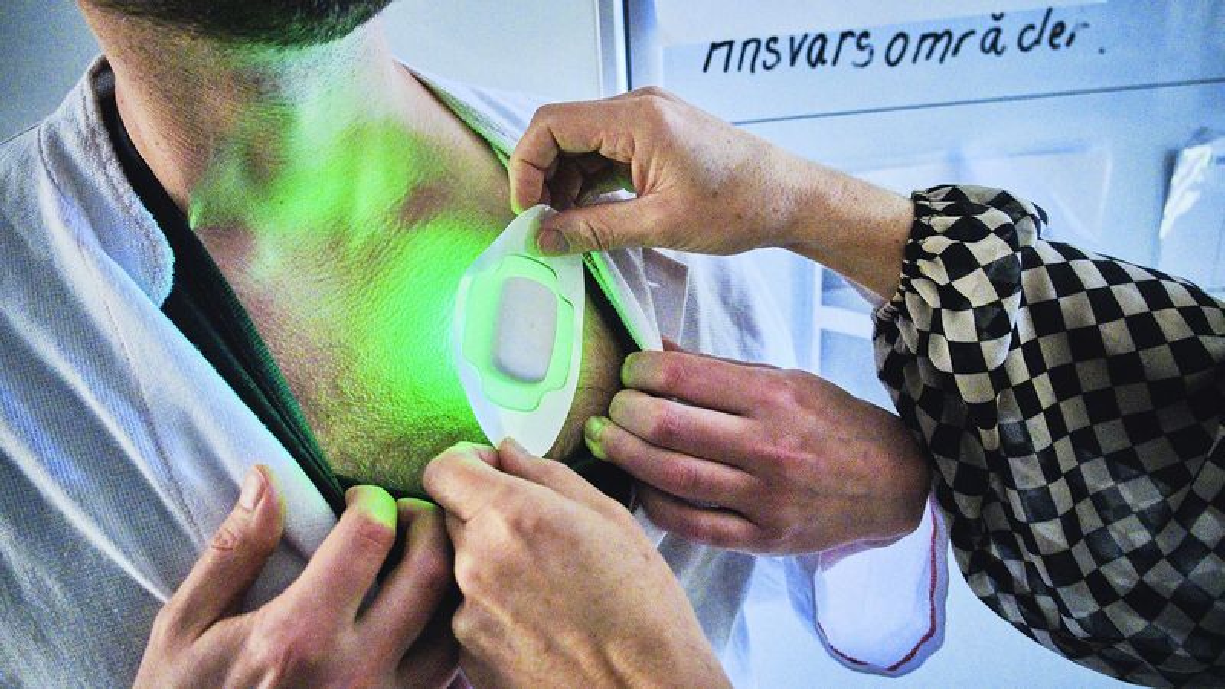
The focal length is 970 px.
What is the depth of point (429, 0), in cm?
69.0
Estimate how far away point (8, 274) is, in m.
0.485
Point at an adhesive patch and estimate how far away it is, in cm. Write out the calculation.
Pixel: (519, 337)
Edges: (519, 441), (525, 212)
Span in the image = sqrt((525 - 519)^2 + (441 - 212)^2) = 229 px
Actual span ≈ 11.5 cm
Depth = focal length * actual span / span in the image = 970 * 11.5 / 229 = 48.7 cm
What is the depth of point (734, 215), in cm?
52.7
